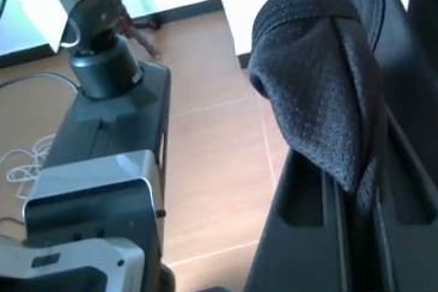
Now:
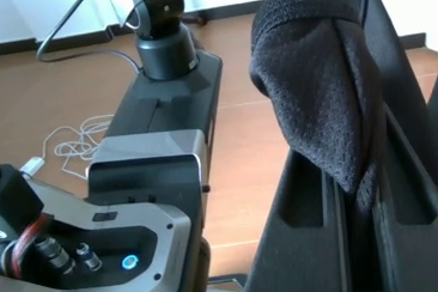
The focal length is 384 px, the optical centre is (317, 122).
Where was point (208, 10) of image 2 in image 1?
[161, 12]
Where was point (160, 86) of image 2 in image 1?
[102, 105]
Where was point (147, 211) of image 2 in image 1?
[94, 248]
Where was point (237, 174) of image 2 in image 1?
[206, 181]
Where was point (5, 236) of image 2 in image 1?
out of view
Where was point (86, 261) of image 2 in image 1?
out of view
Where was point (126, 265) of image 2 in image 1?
out of view
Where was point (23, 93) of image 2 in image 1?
out of view
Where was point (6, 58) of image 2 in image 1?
out of view
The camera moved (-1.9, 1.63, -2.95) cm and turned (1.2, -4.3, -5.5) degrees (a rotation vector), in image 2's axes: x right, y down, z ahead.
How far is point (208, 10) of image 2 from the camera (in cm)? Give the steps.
In image 1: (161, 12)
Lens distortion: small
With the camera's turn undone = (161, 12) rotated by (-1.2, 4.3, 5.5) degrees = (205, 11)
Shift in x = 205 - 208 = -3 px, too small to triangulate
Estimated depth: about 260.9 cm
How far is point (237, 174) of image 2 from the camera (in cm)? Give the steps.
In image 1: (206, 181)
Lens distortion: small
With the camera's turn undone = (206, 181) rotated by (-1.2, 4.3, 5.5) degrees = (231, 179)
Shift in x = 231 - 237 = -6 px, too small to triangulate
Estimated depth: about 153.6 cm
